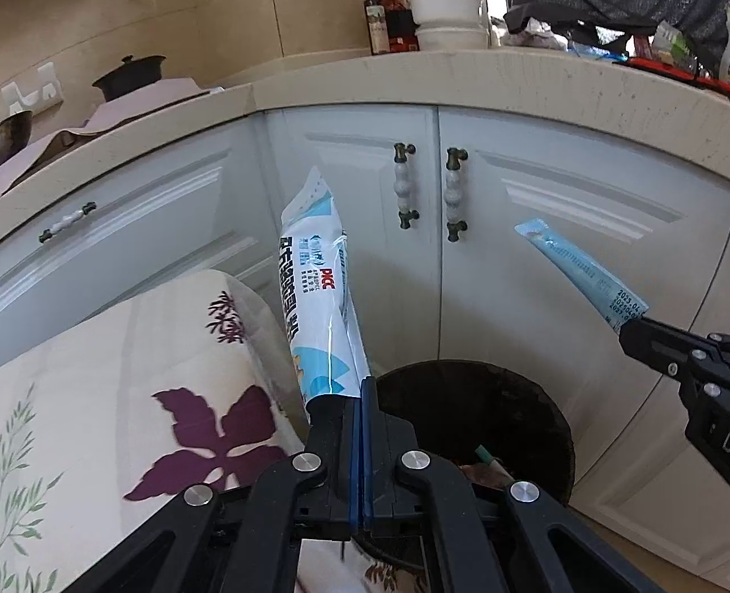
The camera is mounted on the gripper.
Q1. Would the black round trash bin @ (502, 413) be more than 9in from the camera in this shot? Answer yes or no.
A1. Yes.

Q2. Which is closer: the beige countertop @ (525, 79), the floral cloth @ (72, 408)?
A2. The floral cloth.

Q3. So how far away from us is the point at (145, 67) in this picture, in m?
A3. About 0.557m.

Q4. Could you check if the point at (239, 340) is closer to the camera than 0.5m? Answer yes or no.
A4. Yes.

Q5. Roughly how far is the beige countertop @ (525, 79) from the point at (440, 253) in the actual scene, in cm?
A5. About 27.3cm.

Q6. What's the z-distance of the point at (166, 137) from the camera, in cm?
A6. About 47.3cm.

